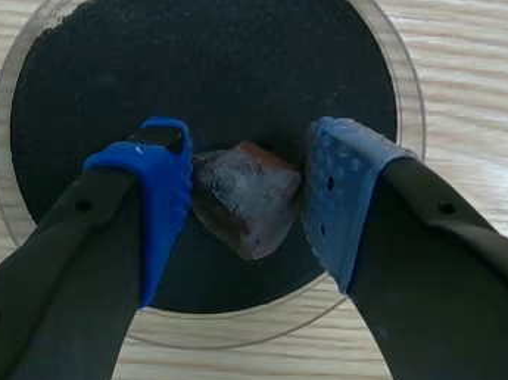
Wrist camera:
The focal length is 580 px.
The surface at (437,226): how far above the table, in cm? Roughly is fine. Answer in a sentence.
The surface at (437,226) is 4 centimeters above the table.
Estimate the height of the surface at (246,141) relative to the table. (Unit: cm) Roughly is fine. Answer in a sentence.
The surface at (246,141) is 0 centimeters above the table.
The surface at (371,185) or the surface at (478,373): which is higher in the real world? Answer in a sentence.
The one that's higher is the surface at (478,373).
